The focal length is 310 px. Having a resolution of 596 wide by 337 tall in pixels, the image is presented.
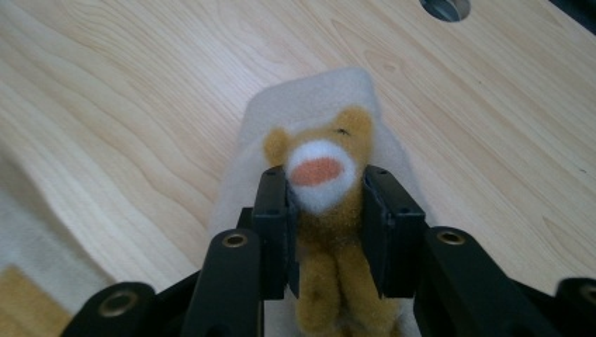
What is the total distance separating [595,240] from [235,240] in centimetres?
28.0

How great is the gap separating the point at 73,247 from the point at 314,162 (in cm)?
17.2

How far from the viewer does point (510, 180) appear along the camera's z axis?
0.227 metres

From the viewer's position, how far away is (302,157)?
7.8cm

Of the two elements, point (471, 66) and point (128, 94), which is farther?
point (471, 66)

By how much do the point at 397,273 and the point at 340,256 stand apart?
0.68 inches

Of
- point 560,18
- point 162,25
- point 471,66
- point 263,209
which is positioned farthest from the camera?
point 560,18

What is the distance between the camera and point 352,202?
0.267ft

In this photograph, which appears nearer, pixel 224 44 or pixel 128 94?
pixel 128 94

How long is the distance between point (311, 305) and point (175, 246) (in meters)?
0.127

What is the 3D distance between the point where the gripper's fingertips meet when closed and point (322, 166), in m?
0.036

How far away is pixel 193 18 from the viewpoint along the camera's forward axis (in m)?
0.236

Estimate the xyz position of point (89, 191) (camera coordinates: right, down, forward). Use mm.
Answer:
(-127, 14, 186)

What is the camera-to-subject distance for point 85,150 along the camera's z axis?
19.3 centimetres

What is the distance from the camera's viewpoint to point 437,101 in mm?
240

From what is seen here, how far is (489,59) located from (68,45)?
1.089ft

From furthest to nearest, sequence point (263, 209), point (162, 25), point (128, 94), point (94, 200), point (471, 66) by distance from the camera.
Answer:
point (471, 66) > point (162, 25) > point (128, 94) > point (94, 200) > point (263, 209)

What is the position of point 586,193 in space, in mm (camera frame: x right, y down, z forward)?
(222, 19, 233)

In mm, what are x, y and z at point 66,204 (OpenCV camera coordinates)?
(-138, 22, 182)

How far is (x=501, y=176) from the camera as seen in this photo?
0.227m

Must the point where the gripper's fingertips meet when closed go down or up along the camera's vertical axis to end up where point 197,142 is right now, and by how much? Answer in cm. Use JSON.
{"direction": "up", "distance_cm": 2.4}

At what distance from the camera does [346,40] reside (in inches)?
9.75

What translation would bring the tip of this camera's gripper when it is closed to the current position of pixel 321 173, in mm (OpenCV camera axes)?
(-3, -5, -36)

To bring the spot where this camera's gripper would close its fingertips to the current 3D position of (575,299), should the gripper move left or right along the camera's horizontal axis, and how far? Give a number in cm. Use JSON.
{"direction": "right", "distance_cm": 4.0}

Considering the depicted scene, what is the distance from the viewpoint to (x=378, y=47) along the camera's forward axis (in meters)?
0.250

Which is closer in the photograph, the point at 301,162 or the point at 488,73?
the point at 301,162

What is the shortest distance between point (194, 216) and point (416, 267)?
0.491ft
